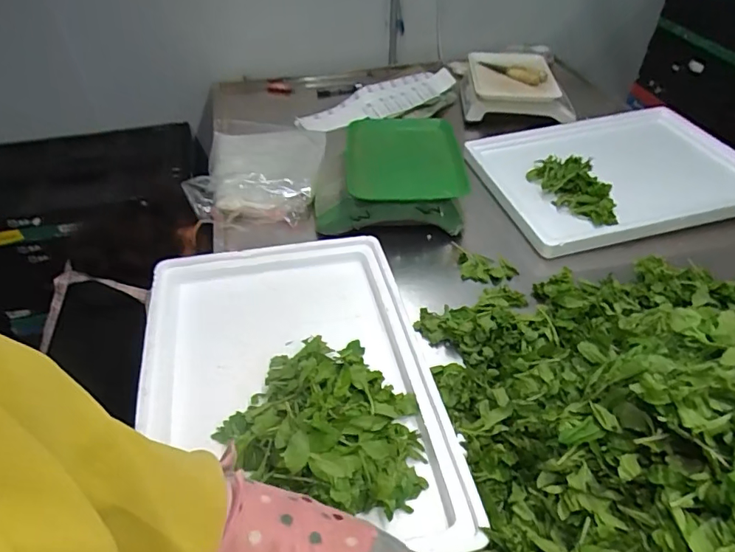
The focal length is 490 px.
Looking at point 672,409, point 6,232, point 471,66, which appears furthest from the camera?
point 471,66

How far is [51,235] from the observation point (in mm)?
1119

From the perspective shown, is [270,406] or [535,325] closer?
[270,406]

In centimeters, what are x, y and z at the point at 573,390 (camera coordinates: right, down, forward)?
(23.2, 12.9, 54.9)

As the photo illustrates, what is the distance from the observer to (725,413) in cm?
40.3

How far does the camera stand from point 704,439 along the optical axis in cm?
40.6

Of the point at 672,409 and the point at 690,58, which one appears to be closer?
the point at 672,409

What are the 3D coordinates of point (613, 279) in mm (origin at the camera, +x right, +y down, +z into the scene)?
(422, 6, 835)

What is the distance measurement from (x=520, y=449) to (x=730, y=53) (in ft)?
4.744

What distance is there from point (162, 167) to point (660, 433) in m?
1.173

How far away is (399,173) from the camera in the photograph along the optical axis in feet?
3.738

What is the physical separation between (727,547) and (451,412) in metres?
0.334

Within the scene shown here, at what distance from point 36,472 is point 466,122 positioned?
126.7 cm

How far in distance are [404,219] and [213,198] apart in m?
0.367

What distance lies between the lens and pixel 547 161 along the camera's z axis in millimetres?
1050

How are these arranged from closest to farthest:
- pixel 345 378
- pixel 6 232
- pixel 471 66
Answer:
pixel 345 378, pixel 6 232, pixel 471 66

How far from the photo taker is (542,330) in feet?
2.296

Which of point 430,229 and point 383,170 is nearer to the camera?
point 430,229

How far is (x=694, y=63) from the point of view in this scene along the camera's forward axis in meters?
1.503

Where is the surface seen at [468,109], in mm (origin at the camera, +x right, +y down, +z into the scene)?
(270, -446, 1303)

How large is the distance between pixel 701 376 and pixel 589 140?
2.724ft

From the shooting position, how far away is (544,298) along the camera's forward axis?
0.826 meters

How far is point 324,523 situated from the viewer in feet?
1.149
